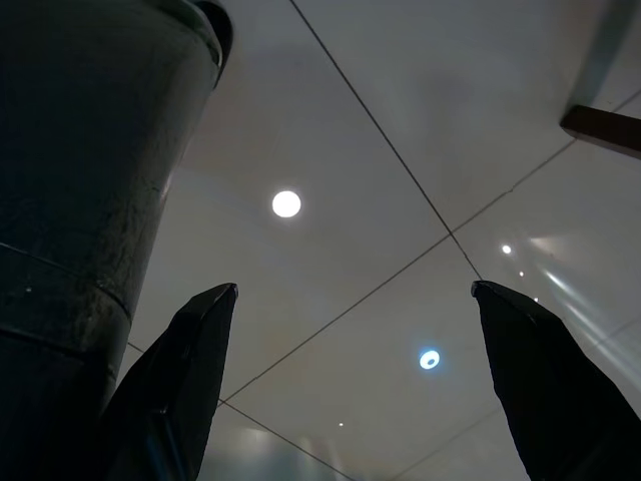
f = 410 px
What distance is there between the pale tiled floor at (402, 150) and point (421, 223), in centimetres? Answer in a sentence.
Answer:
The distance separating the pale tiled floor at (402, 150) and point (421, 223) is roughly 13.7 centimetres.
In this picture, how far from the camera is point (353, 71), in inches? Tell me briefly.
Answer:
The distance from the camera to point (353, 71) is 22.2 inches.
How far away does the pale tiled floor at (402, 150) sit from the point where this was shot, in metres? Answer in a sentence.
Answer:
Measured from the camera, the pale tiled floor at (402, 150) is 0.626 metres away.
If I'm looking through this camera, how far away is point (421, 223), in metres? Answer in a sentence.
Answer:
In this image, the depth of point (421, 223) is roughly 0.692 metres.
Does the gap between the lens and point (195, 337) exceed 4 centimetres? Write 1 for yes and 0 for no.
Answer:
1
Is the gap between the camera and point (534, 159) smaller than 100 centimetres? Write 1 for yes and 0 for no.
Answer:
1
